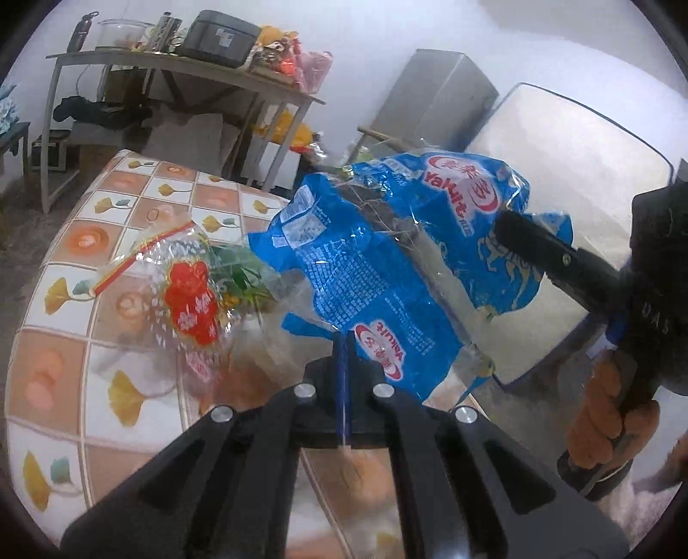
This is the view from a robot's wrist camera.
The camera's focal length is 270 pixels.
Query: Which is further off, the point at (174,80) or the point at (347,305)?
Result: The point at (174,80).
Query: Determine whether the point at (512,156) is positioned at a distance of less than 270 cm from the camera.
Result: Yep.
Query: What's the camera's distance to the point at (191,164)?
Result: 109.2 cm.
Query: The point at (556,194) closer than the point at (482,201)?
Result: Nope.
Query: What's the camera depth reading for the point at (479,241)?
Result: 12.9 cm.
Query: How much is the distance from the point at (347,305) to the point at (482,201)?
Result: 9.4 cm.
